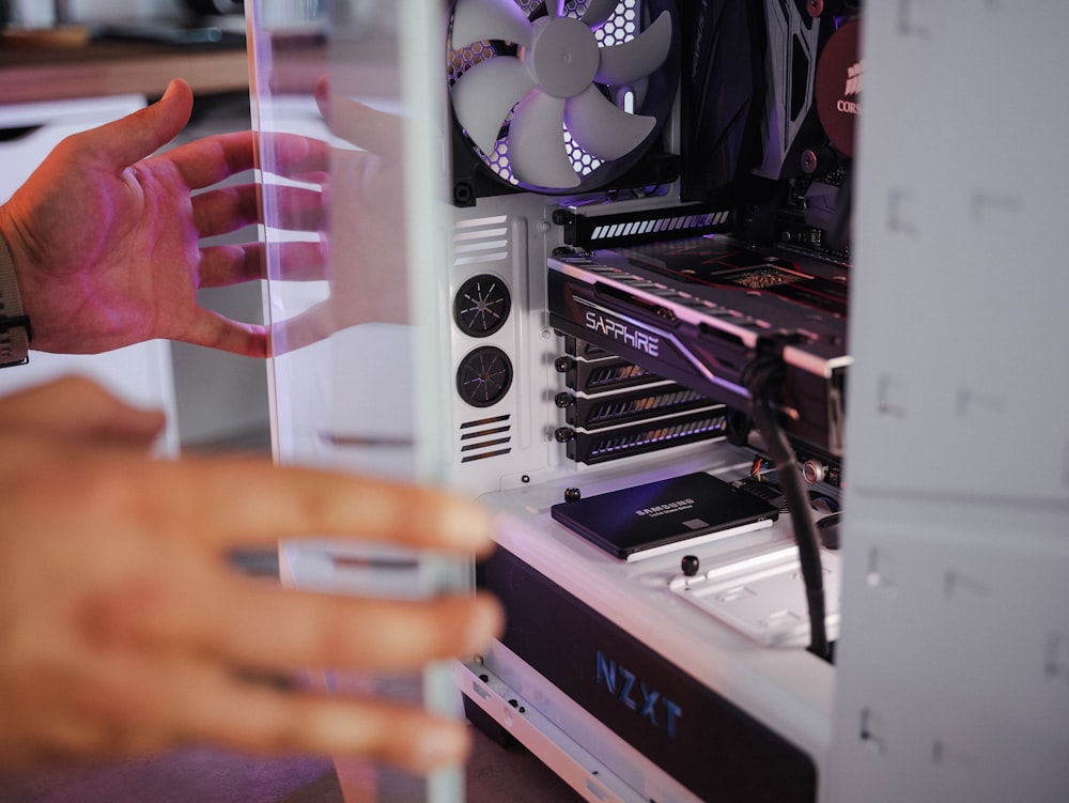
will need to grip the white fan blade near <540, 142>, how wide is it
(Unit: m)

Roughly 0.029 m.

Now find how far the black cable near <792, 494> is from the nzxt logo near <638, 695>. (Unit: m)

Roughly 0.141 m.

Estimate the physical length of the white fan blade near <540, 142> from the picture. (Unit: m)

Roughly 0.051 m.

